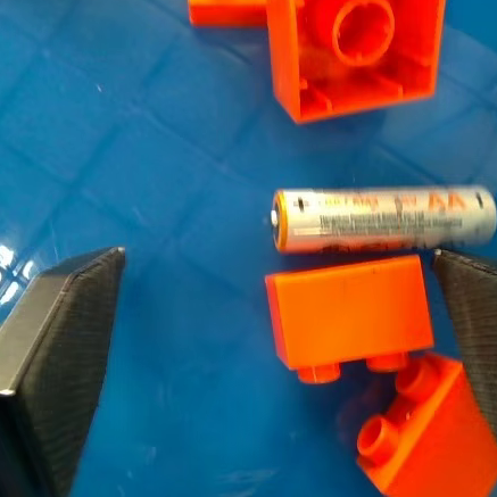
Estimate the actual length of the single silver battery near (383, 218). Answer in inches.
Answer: 2.1 inches
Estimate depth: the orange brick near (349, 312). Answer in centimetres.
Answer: 9.9 centimetres
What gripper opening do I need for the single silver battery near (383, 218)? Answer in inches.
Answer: 0.6 inches
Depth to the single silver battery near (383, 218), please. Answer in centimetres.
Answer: 10.4 centimetres
